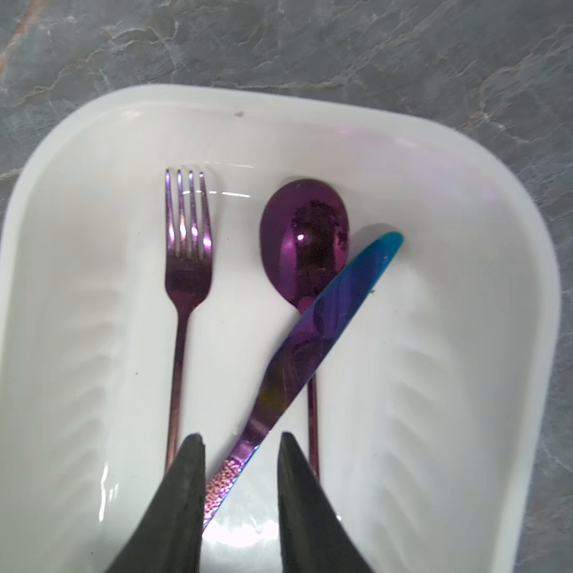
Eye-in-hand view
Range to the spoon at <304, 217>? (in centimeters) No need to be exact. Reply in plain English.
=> The spoon at <304, 217> is at a depth of 13 cm.
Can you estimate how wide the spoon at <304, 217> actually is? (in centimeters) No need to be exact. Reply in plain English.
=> The spoon at <304, 217> is roughly 4 cm across.
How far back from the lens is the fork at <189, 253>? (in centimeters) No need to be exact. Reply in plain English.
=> Measured from the camera, the fork at <189, 253> is 15 cm away.
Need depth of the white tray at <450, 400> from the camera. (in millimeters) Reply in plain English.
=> The white tray at <450, 400> has a depth from the camera of 115 mm.
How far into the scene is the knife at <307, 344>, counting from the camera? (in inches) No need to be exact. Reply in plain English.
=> The knife at <307, 344> has a depth from the camera of 6 in.
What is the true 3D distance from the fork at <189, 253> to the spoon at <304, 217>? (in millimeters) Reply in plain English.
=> The actual distance between the fork at <189, 253> and the spoon at <304, 217> is close to 57 mm.
